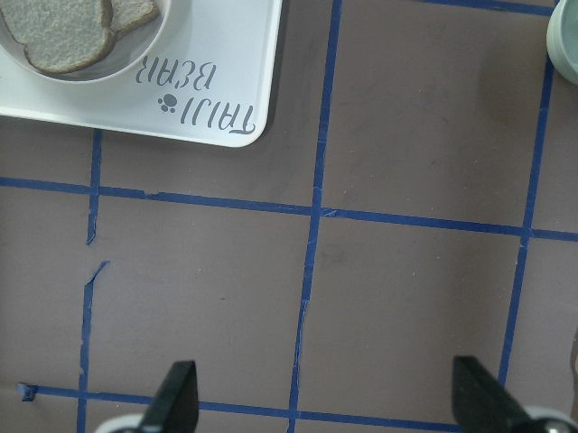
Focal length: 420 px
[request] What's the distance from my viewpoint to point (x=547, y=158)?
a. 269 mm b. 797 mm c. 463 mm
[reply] c. 463 mm
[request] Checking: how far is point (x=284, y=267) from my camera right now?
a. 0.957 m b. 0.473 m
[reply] b. 0.473 m
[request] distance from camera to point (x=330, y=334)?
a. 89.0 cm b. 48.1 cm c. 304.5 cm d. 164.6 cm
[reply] b. 48.1 cm
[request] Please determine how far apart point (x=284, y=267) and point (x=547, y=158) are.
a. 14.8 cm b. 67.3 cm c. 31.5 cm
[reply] c. 31.5 cm
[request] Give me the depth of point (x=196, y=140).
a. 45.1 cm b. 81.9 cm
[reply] a. 45.1 cm
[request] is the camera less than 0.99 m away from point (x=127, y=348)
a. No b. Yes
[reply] b. Yes
